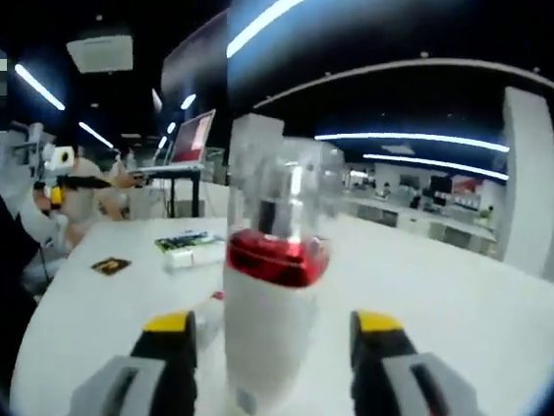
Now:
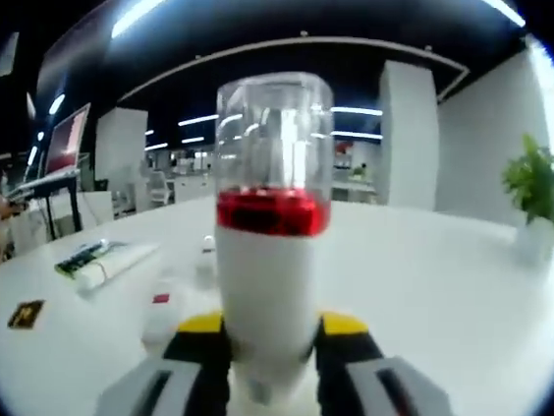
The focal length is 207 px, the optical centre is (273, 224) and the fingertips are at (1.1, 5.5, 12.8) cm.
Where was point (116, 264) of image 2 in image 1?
[208, 255]
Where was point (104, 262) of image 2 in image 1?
[197, 250]
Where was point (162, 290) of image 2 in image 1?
[220, 289]
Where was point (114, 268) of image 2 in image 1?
[205, 258]
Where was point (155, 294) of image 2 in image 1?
[216, 290]
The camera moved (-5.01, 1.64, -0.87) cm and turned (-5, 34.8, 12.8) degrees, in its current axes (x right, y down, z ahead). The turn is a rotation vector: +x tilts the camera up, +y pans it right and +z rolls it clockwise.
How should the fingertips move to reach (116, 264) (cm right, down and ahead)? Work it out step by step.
Same point in image 1: (208, 255)
Lens distortion: too large to triangulate
Estimated depth ≈ 23.1 cm
Right of the camera ≈ -22.7 cm
Down from the camera ≈ 5.7 cm
Offset = (right, down, depth) - fingertips = (-22.7, 5.7, 23.1) - (1.1, 5.5, 12.8) = (-23.8, 0.2, 10.3) cm
Between the fingers? no
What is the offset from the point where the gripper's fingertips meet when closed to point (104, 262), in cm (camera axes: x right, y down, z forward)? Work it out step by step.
Same point in image 1: (197, 250)
Lens distortion: too large to triangulate
Estimated depth ≈ 21.5 cm
Right of the camera ≈ -23.8 cm
Down from the camera ≈ 5.2 cm
Offset = (right, down, depth) - fingertips = (-23.8, 5.2, 21.5) - (1.1, 5.5, 12.8) = (-24.9, -0.3, 8.7) cm
Between the fingers? no
